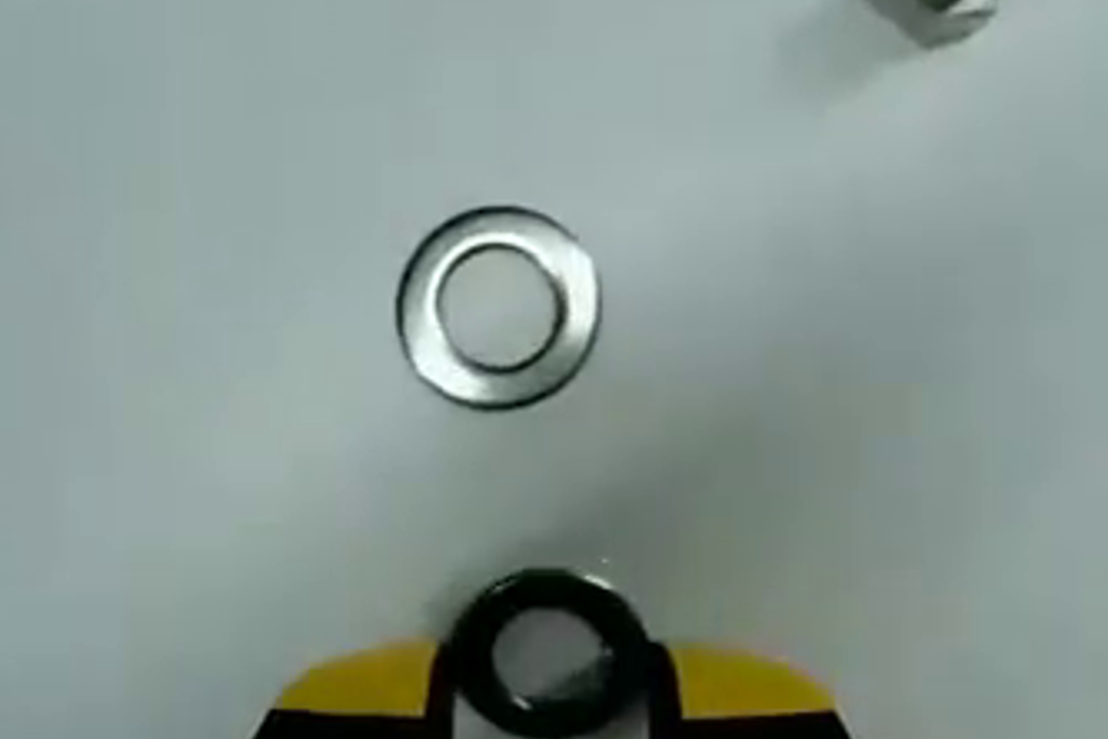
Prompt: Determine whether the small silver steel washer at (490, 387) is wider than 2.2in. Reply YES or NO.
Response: NO

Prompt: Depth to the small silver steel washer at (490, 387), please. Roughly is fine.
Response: Close to 13cm.

